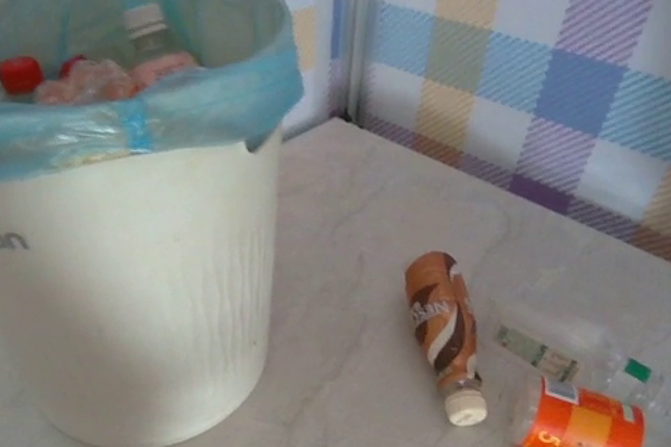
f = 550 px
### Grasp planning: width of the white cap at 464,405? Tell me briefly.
The white cap at 464,405 is approximately 3.1 cm in width.

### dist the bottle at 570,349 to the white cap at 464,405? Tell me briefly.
Going straight from the bottle at 570,349 to the white cap at 464,405 covers 11.1 cm.

